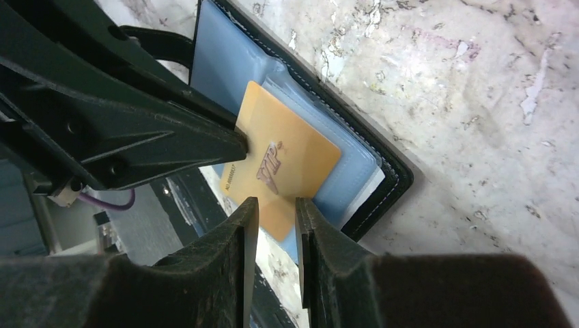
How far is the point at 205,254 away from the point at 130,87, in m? Around 0.093m.
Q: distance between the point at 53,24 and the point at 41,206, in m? That's roughly 2.087m.
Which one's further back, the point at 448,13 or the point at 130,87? The point at 130,87.
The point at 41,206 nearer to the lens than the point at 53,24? No
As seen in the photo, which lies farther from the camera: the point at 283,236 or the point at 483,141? The more distant is the point at 283,236.
